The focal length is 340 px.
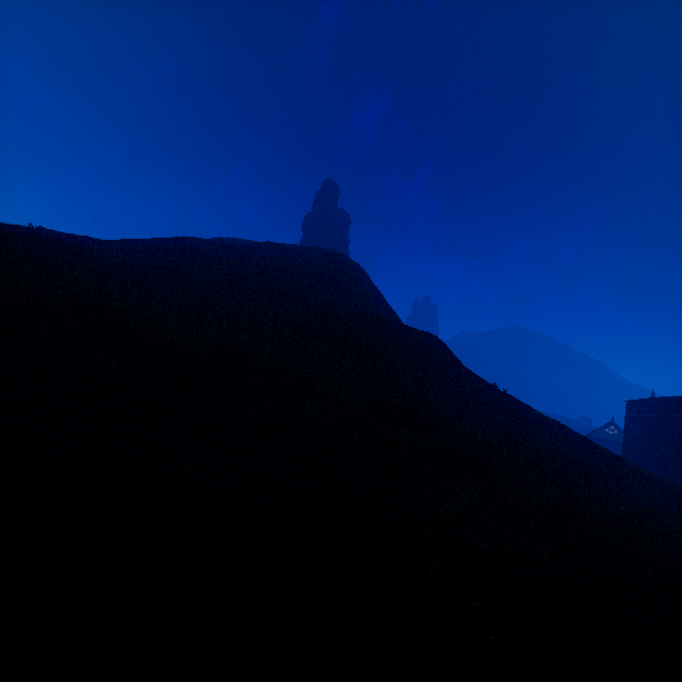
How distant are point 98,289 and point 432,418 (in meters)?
20.6

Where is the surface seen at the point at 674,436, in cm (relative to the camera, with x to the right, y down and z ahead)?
(3864, 1107, 3956)

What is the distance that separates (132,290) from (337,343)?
14011mm

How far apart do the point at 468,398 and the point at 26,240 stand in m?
32.4

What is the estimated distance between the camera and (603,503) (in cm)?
1991

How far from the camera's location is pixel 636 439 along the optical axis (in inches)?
1848

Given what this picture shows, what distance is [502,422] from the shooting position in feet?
90.9

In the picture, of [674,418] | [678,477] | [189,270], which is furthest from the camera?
[674,418]

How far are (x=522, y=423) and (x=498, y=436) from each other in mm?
7761

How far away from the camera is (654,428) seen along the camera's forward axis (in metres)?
43.4

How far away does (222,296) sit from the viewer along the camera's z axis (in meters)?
27.2

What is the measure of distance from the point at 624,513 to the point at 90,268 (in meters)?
34.6

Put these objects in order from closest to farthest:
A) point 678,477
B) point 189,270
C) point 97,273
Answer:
point 97,273 < point 189,270 < point 678,477

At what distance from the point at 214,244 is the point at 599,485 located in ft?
140

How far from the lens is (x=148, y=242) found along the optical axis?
114 ft

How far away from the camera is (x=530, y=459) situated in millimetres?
21141

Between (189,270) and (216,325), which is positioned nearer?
(216,325)

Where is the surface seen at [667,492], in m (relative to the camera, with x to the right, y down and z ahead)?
(23.53, 10.94, 24.56)

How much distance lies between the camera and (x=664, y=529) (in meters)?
16.9

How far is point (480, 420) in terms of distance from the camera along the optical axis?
2700 cm

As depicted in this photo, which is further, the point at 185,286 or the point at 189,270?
the point at 189,270

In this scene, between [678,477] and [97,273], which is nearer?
[97,273]

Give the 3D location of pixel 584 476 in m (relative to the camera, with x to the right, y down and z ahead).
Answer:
(16.38, 9.14, 22.94)
